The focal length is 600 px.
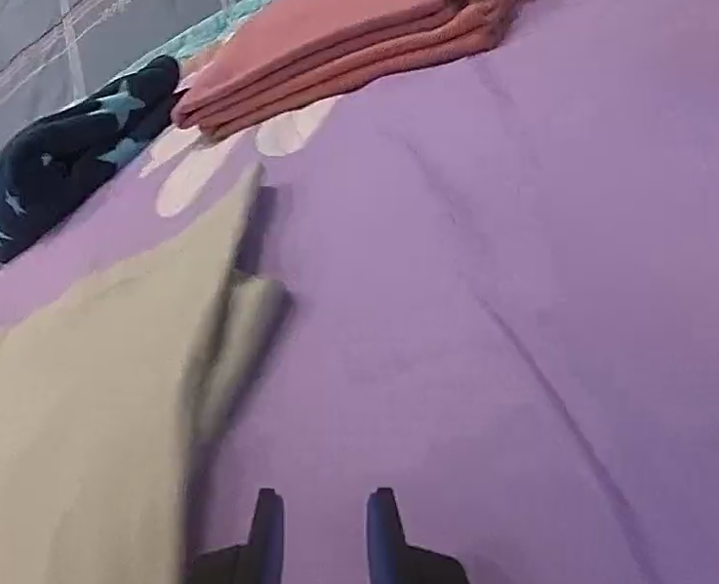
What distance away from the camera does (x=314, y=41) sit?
1.037 feet

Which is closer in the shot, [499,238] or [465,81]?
[499,238]

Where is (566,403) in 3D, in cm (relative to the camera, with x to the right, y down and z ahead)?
(4.7, 2.4, 12.9)

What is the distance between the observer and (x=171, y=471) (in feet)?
0.58

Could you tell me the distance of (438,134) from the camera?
237 mm

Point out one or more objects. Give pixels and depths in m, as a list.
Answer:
- purple flowered bed sheet (612, 270): 0.144 m
- flat grey cloth (45, 437): 0.256 m
- navy star-print garment (63, 163): 0.448 m

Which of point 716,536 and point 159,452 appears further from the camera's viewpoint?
point 159,452

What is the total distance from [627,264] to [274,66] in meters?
0.25

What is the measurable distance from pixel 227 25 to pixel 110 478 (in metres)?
0.80

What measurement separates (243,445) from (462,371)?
0.07 metres

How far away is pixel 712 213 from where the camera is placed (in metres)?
0.14

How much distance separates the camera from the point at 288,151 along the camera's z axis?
0.30 meters

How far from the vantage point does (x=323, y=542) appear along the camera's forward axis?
0.478ft

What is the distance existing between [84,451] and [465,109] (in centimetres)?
21.4

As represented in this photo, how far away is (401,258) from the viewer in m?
0.20

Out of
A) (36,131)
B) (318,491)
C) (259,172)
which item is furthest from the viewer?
(36,131)

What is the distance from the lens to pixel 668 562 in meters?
0.10

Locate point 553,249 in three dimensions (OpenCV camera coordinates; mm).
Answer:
(54, -13, 161)
